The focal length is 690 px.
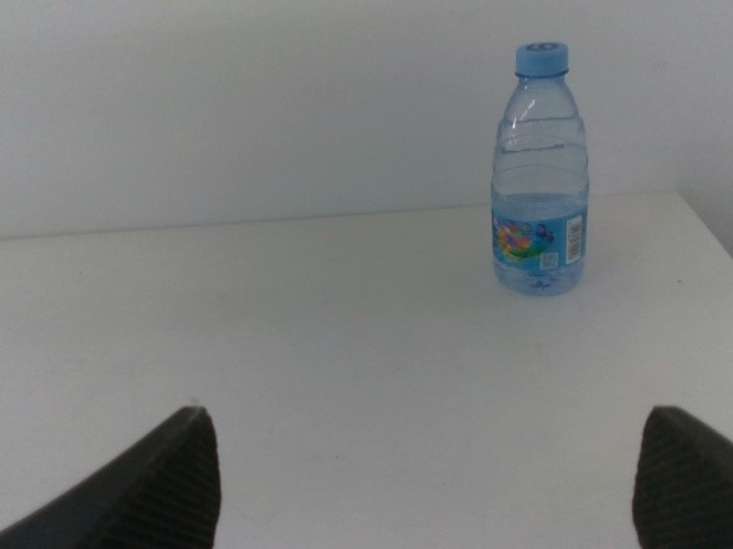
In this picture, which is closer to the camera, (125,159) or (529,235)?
(529,235)

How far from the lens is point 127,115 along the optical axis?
0.61 metres

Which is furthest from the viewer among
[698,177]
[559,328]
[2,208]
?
[2,208]

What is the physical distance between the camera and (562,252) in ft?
1.52

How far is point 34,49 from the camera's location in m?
0.59

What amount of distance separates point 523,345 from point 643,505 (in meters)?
0.33

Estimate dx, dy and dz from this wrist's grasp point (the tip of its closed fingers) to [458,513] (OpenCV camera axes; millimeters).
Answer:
(33, 79, 203)

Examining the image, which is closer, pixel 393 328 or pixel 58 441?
pixel 58 441

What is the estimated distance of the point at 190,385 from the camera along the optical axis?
43.5cm

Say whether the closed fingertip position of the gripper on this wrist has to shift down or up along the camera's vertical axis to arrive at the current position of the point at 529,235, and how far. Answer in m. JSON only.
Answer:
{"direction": "up", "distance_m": 0.059}

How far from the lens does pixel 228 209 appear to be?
0.66m

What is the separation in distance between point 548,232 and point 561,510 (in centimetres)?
19.8

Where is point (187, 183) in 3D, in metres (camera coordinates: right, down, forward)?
(-0.166, -0.084, 0.643)

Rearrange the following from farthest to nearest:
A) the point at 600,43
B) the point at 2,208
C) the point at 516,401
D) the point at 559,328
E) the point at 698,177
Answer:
the point at 2,208
the point at 698,177
the point at 600,43
the point at 559,328
the point at 516,401

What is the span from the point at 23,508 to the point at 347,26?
416 millimetres

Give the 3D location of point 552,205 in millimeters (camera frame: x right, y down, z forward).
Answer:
(122, -46, 452)

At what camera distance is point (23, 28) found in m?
0.58

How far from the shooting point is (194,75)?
0.59 m

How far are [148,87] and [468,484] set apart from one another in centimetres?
44.1

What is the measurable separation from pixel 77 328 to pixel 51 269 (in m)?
0.12

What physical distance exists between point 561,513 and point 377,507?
0.09 m

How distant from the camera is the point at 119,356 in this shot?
1.556ft

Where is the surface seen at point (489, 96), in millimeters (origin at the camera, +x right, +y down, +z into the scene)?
(105, -152, 588)

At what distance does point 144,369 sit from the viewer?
45.6 centimetres

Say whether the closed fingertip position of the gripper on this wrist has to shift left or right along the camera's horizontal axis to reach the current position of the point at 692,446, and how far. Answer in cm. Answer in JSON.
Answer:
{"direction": "right", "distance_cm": 3.7}

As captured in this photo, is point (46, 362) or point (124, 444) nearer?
point (124, 444)

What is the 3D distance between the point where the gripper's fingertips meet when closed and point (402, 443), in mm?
257
